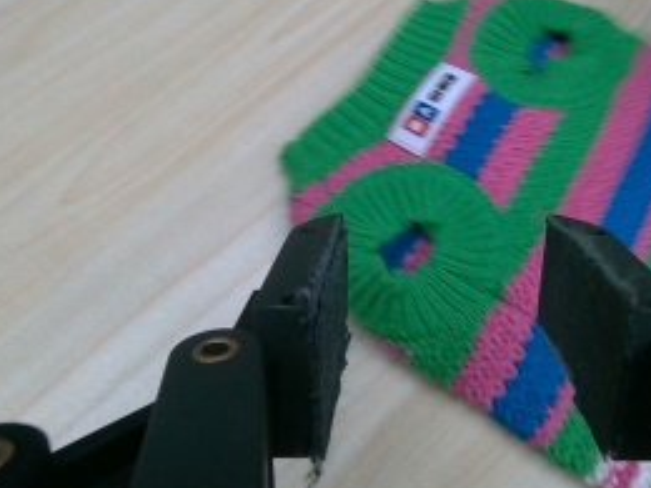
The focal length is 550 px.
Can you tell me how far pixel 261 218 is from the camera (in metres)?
0.19

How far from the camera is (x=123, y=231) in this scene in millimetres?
195

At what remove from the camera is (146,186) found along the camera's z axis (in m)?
0.20

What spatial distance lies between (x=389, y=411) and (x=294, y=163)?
0.09 metres

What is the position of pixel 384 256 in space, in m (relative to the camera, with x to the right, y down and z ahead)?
(0.020, 0.004, 0.177)

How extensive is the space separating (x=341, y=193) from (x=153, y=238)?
6.5cm

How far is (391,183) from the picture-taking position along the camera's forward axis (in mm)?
186

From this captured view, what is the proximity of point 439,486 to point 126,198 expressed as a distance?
0.462 ft

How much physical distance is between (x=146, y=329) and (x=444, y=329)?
94mm

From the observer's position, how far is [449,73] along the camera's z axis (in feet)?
0.66

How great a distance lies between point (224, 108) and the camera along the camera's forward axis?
8.41 inches

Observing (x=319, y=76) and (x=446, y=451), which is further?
(x=319, y=76)

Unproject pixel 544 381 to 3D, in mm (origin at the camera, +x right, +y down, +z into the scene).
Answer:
(65, 41, 156)

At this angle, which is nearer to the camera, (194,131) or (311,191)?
(311,191)

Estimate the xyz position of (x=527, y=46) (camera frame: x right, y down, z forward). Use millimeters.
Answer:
(80, -79, 205)

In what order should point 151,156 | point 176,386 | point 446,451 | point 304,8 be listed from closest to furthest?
point 176,386, point 446,451, point 151,156, point 304,8

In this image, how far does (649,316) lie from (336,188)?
130 mm

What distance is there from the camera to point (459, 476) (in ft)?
0.51

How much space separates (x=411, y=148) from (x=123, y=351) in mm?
115

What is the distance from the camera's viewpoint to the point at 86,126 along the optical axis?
21.4 centimetres

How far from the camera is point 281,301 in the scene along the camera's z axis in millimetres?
76

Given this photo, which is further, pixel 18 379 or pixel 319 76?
pixel 319 76

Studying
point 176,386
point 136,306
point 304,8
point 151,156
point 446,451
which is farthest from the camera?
point 304,8
